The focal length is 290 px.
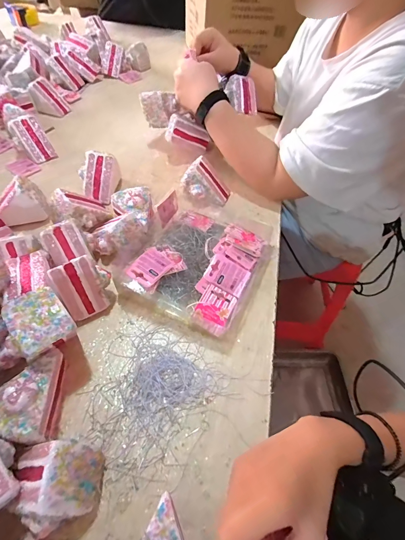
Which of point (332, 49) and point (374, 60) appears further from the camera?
point (332, 49)

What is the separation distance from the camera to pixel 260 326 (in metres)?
0.406

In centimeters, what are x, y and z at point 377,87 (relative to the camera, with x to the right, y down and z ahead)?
(22.5, -23.3, 37.8)

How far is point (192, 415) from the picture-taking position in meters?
0.329

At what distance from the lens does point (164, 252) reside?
43.9 centimetres

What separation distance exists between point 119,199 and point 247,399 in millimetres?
342

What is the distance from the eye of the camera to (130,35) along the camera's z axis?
1135mm

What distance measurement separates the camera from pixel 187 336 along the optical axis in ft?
1.271

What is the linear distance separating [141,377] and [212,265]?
0.580 feet

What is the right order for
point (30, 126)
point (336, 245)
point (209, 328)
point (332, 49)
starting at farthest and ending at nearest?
point (336, 245) > point (30, 126) > point (332, 49) > point (209, 328)

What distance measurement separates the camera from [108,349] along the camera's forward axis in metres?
0.367

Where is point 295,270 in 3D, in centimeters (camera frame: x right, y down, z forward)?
(20.9, 0.0, 66.2)

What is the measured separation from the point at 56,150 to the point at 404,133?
638mm

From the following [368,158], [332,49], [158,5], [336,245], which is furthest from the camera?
[158,5]

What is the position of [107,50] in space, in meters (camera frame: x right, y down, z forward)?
(-0.268, -0.621, 0.832)

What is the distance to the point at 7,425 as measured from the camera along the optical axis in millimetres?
269

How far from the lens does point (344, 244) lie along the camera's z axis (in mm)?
668

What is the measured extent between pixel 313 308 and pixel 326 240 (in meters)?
0.518

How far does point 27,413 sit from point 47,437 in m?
0.036

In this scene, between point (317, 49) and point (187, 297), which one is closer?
point (187, 297)

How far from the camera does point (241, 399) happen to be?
1.131 feet

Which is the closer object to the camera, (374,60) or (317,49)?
(374,60)

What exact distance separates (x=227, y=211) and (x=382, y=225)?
1.200 feet
